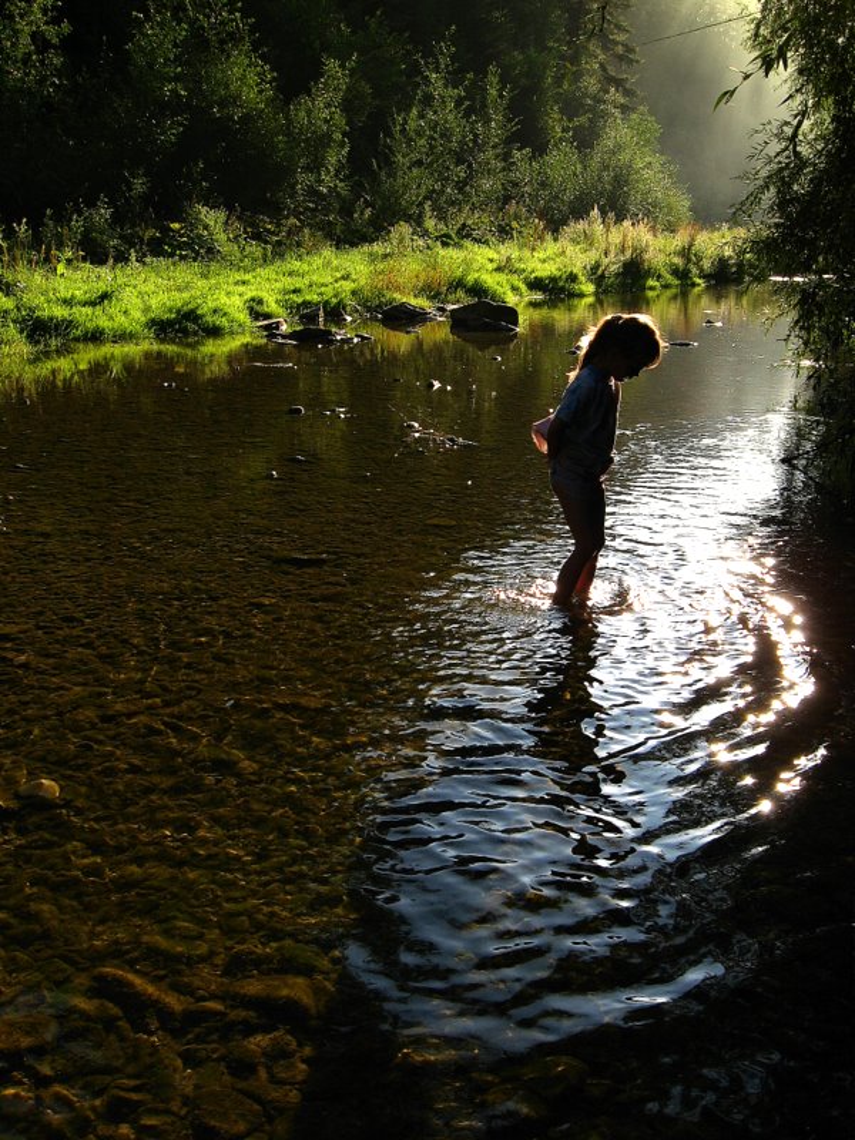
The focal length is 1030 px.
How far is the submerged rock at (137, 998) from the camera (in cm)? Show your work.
Edges: (92, 975), (178, 1018)
True span: about 27.7 cm
Span in pixels = sqrt((178 - 92)^2 + (1018 - 975)^2) = 96 px
Distance from the camera = focal length * true span / span in pixels = 1030 * 27.7 / 96 = 297.2 cm
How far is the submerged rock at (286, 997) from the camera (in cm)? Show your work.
Edges: (230, 990), (329, 997)
True span: about 28.7 cm
Span in pixels = sqrt((329 - 230)^2 + (997 - 990)^2) = 99 px
Distance from the camera = focal length * true span / span in pixels = 1030 * 28.7 / 99 = 298.6 cm
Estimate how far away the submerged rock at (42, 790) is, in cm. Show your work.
Edges: (18, 790), (60, 794)
True span: about 16.2 cm
Span in pixels = sqrt((60 - 18)^2 + (794 - 790)^2) = 42 px
Distance from the camera = focal length * true span / span in pixels = 1030 * 16.2 / 42 = 397.3 cm
